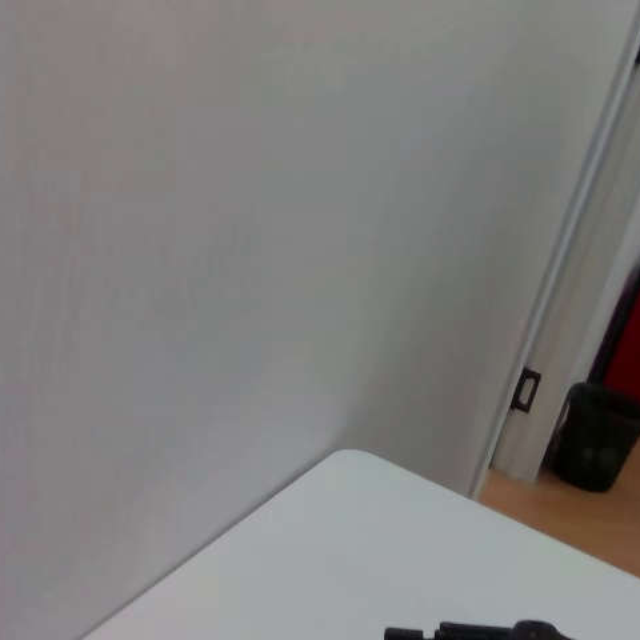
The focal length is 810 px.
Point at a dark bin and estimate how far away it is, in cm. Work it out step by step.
Location: (606, 423)
Edges: (579, 486), (617, 390)
Apparent size = √((617 - 579)² + (486 - 390)²) = 103 px
True size ≈ 31.6 cm
Distance from the camera = focal length · true size / apparent size = 810 · 31.6 / 103 = 248.5 cm
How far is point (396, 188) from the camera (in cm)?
61.4
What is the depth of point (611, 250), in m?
2.086
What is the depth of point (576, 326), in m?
2.178
